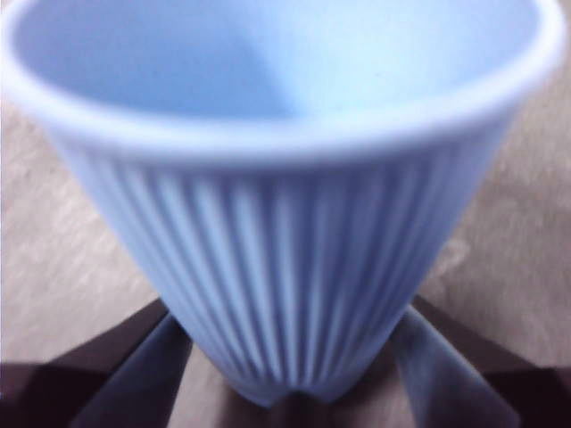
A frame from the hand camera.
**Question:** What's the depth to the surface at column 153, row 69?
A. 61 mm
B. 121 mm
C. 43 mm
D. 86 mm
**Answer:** D

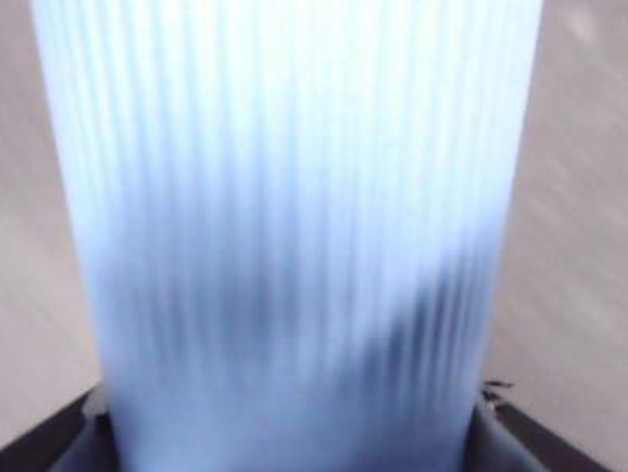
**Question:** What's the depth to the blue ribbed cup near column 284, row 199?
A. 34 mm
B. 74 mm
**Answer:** B

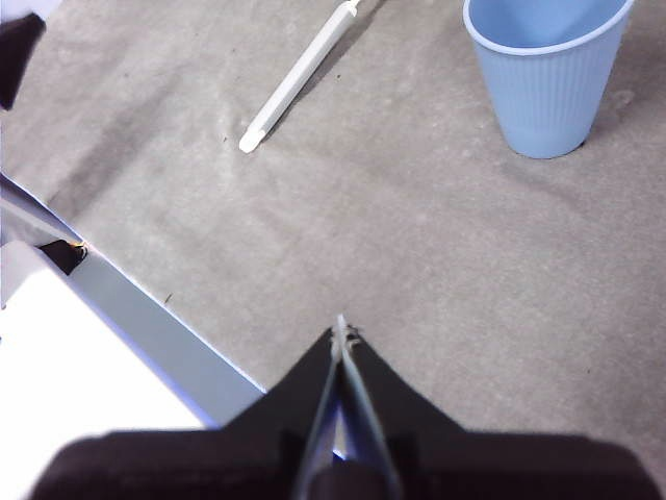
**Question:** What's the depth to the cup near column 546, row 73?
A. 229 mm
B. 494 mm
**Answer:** A

